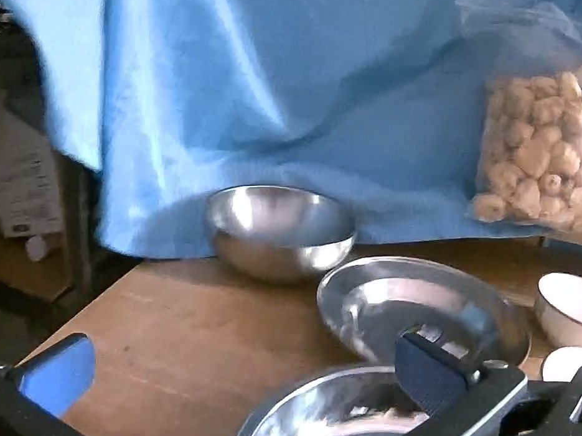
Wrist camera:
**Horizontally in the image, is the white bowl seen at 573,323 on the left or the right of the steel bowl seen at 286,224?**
right

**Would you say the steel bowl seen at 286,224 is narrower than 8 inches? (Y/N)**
Y

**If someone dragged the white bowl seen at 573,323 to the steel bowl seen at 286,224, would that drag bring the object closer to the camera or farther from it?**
farther

